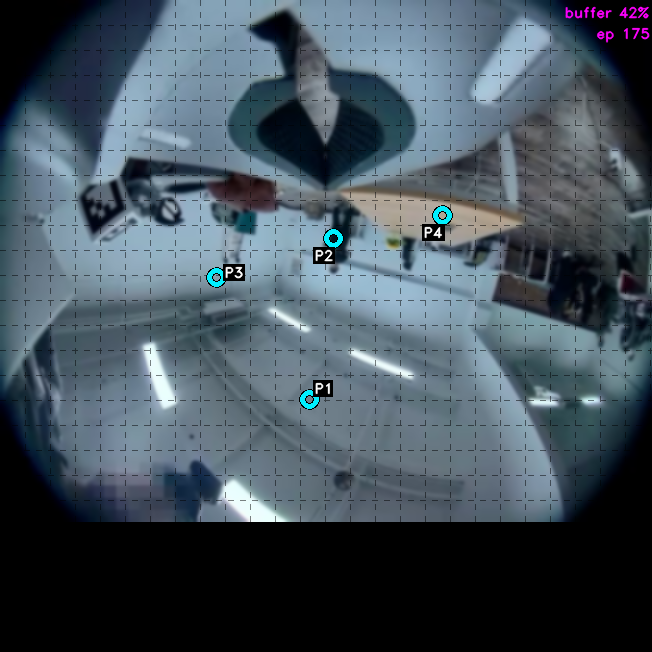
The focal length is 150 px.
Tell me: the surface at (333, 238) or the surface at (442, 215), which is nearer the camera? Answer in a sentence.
Of the surface at (333, 238) and the surface at (442, 215), the one in front from the camera's view is the surface at (442, 215).
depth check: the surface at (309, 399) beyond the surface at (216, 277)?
no
